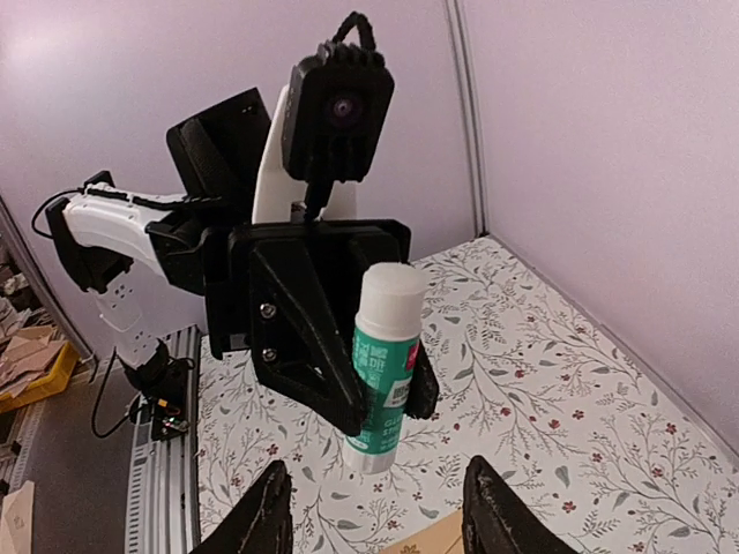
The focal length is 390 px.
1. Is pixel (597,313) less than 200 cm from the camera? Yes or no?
yes
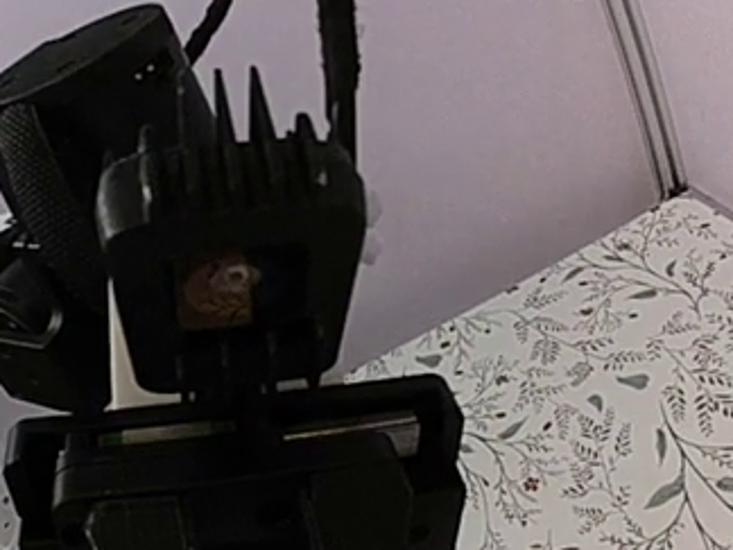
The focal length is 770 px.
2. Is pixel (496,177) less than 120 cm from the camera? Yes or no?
yes
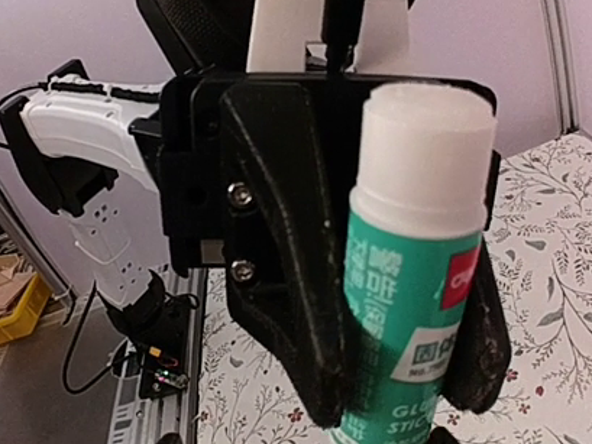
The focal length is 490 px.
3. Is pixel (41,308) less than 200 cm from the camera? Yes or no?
yes
